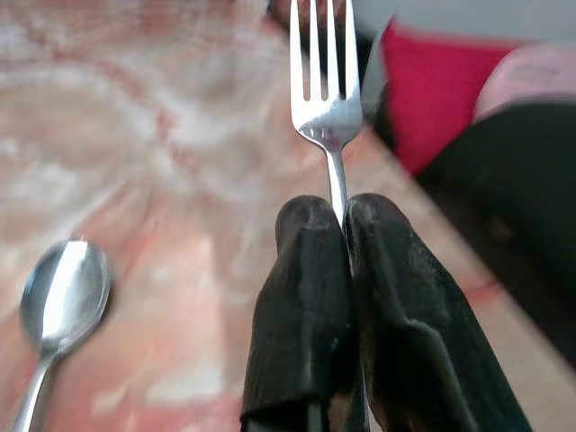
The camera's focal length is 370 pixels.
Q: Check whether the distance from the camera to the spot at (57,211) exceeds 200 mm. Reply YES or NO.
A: YES
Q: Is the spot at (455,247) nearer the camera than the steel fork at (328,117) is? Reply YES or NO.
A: NO
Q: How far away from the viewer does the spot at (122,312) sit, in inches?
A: 8 in
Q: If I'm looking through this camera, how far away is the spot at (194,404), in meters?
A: 0.16 m
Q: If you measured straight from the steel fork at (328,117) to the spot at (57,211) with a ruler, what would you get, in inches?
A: 8 in
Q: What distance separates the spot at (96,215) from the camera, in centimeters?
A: 24 cm
